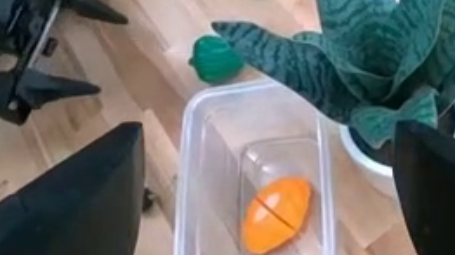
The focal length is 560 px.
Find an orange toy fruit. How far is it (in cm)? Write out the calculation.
Location: (275, 217)
Opposite edges: (244, 245), (308, 182)
Size in pixels = √((308 − 244)² + (245 − 182)²) = 90 px
Actual size ≈ 7.7 cm
Distance = focal length × actual size ÷ size in pixels = 560 × 7.7 ÷ 90 = 47.9 cm
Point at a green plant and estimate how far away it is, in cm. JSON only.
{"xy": [417, 73], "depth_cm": 35.6}
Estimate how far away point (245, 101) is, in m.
0.491
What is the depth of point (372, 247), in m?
0.454
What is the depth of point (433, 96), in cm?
28.8
